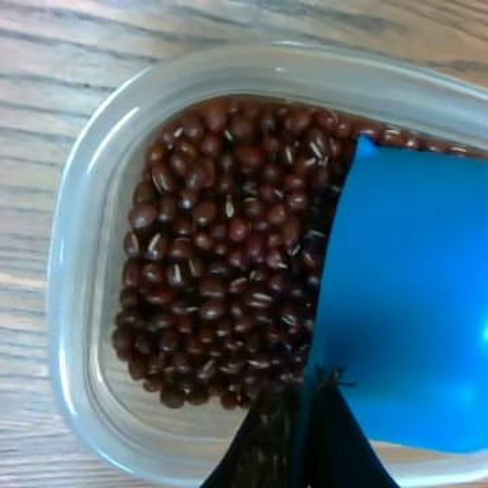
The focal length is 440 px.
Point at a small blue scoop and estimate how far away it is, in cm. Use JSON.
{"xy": [430, 307], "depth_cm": 9.5}
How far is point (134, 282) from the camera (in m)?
0.117
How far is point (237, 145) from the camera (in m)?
0.118
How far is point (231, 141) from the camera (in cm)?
11.8
